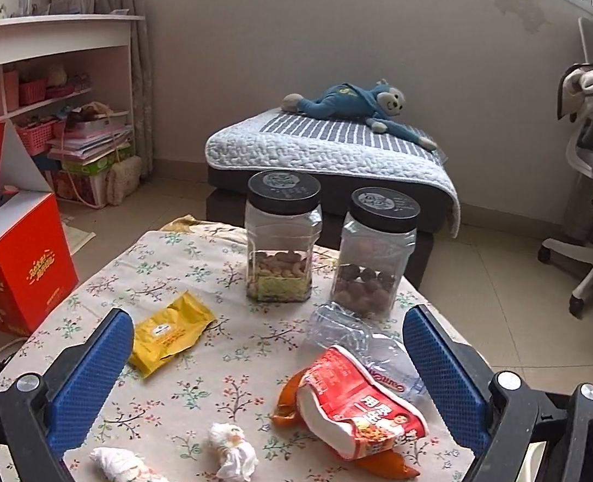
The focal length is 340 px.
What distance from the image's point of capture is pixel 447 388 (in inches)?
3.26

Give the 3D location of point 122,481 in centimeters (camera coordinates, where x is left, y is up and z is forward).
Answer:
(14.2, -21.2, 20.6)

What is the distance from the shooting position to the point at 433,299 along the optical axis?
0.892 metres

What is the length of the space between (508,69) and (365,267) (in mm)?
1118

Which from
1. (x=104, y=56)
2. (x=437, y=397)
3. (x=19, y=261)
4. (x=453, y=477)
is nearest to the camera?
(x=437, y=397)

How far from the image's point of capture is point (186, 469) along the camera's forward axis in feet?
0.831

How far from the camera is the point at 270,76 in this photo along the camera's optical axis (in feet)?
3.776

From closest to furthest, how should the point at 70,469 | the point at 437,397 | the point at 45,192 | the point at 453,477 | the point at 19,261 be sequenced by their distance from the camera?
the point at 437,397
the point at 70,469
the point at 453,477
the point at 19,261
the point at 45,192

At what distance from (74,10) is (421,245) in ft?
4.862

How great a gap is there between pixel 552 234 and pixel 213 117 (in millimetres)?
1590

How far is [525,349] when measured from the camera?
72.7 centimetres

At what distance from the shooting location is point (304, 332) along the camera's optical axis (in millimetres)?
421

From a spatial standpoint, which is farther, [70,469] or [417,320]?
[70,469]

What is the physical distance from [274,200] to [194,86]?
1073 millimetres

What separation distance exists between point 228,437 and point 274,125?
73.1 cm

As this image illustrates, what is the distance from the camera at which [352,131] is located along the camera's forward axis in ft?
2.757

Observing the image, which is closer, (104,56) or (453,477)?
(453,477)

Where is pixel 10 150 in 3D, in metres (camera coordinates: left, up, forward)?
(0.624, 0.189, 0.519)

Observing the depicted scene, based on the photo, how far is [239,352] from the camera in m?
0.389

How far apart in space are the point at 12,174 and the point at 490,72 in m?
1.545

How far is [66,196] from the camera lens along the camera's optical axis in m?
1.163

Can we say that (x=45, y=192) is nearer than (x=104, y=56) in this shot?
Yes

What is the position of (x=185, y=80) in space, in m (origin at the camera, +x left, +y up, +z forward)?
(0.442, 0.646, 1.201)
